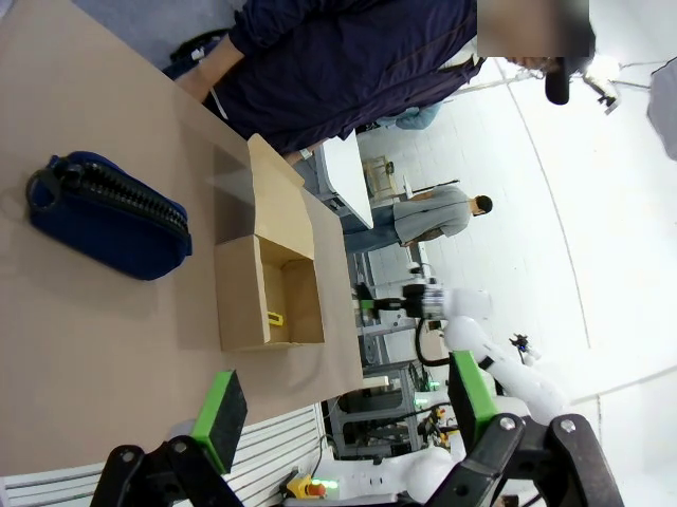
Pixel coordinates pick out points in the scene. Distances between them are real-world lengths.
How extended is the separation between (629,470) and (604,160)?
3608mm

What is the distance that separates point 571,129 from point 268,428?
4.814m

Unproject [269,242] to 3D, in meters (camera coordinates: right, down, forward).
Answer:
(-0.124, -0.029, 0.670)

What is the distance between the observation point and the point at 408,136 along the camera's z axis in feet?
15.975

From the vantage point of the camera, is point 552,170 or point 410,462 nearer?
point 410,462

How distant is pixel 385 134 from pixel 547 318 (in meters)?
3.130

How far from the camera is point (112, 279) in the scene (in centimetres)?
41.9

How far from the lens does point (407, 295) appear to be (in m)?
1.039

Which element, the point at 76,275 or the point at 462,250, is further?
the point at 462,250

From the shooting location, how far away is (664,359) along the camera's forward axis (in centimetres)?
297.2

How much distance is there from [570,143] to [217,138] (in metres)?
4.621

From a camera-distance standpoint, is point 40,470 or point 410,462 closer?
point 40,470

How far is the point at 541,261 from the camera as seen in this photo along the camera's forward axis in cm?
387.3

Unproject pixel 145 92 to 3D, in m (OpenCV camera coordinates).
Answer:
(-0.313, -0.269, 0.525)

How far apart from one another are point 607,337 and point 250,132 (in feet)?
13.568

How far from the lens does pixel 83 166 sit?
0.319m

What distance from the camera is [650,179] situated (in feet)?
11.272

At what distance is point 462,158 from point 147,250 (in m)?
4.614

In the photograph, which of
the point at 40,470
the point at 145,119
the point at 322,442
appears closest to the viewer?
the point at 40,470

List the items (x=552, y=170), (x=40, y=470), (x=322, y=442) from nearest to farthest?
(x=40, y=470), (x=322, y=442), (x=552, y=170)

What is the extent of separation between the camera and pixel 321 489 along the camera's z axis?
847mm

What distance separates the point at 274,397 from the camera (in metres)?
0.712

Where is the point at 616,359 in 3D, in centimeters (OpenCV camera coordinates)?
(296.1, 107.7, 325.4)
